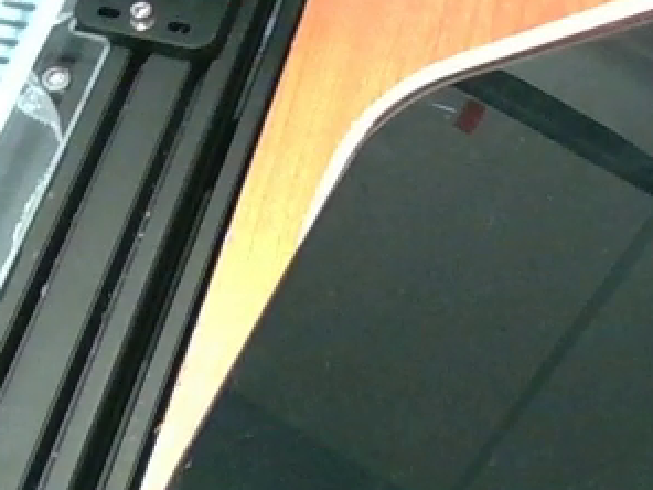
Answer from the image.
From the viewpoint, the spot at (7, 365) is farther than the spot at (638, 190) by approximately 11.1 inches.
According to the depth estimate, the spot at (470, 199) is 3.5 inches from the camera.
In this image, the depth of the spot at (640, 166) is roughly 3.1 inches.
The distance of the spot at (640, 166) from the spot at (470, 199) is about 0.7 inches.
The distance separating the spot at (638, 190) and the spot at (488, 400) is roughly 0.9 inches.
